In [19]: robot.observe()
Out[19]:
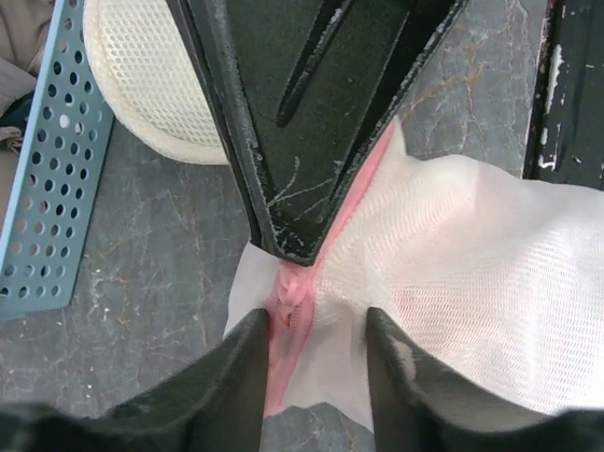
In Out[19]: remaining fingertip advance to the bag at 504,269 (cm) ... 1.3
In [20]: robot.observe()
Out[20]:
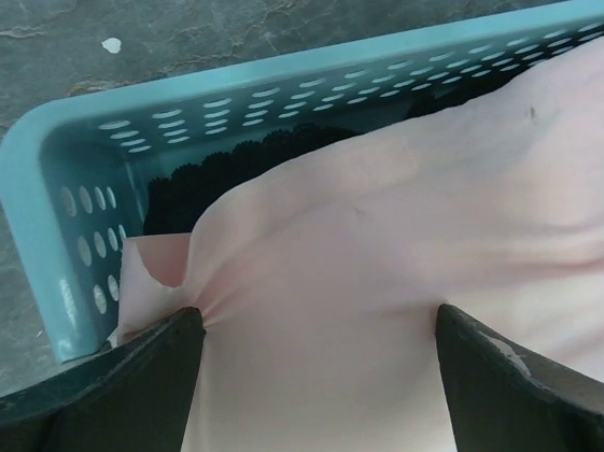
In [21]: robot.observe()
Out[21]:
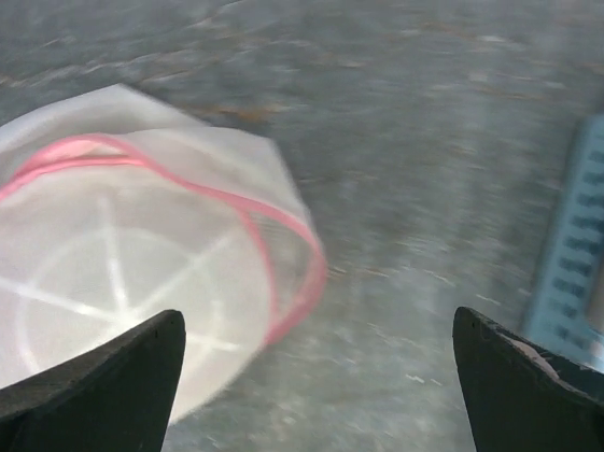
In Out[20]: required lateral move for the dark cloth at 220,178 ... left
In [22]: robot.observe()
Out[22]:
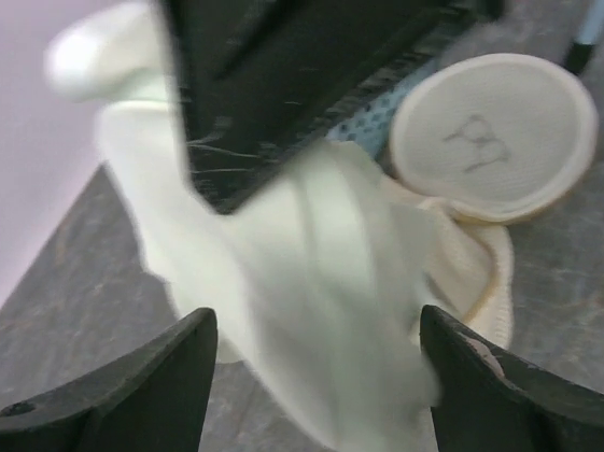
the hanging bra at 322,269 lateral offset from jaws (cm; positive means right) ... +0.2
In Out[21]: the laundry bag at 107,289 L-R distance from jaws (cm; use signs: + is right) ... -9.8
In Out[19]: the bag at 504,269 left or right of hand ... right
